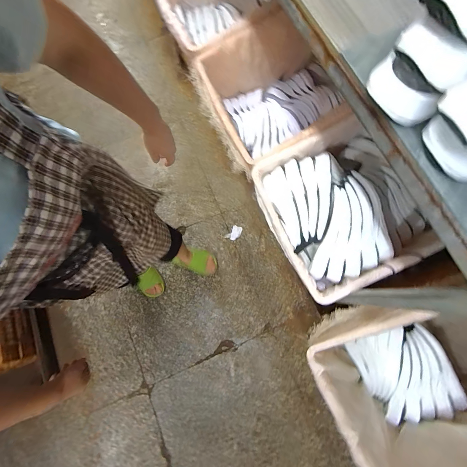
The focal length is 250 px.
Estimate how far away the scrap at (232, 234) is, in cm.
126.1
